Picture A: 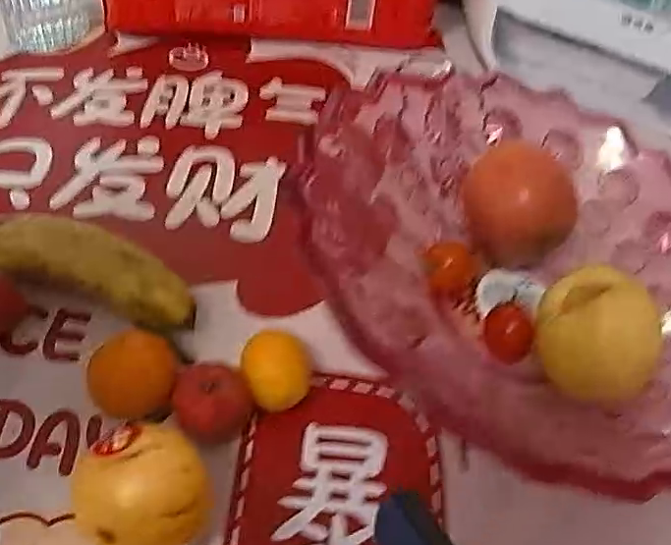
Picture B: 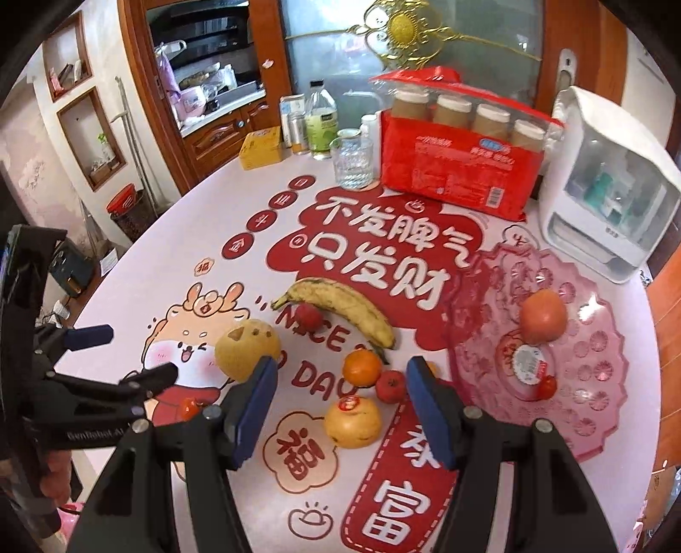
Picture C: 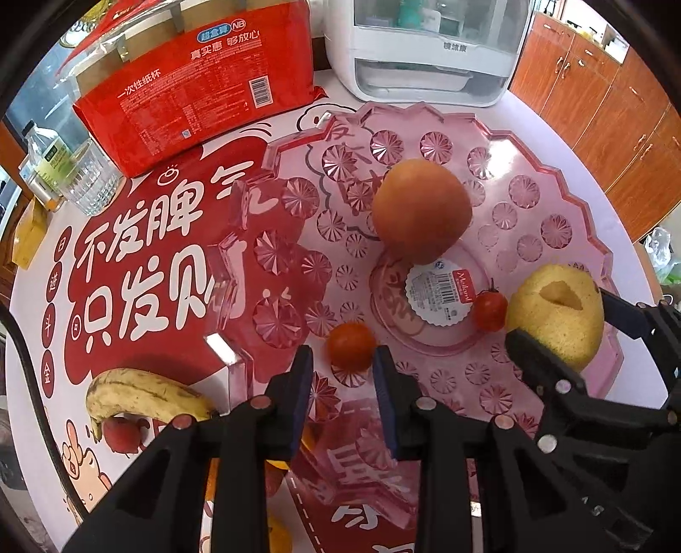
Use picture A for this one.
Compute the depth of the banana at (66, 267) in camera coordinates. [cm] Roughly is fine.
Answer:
27 cm
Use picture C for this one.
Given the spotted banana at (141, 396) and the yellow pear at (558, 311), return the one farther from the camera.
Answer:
the spotted banana
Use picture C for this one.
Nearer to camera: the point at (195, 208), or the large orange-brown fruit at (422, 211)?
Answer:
the large orange-brown fruit at (422, 211)
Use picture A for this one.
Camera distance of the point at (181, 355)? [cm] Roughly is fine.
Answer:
28 cm
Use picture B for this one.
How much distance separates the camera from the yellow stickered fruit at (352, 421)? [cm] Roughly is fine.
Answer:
20 cm
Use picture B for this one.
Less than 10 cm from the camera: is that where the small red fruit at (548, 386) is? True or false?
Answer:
false
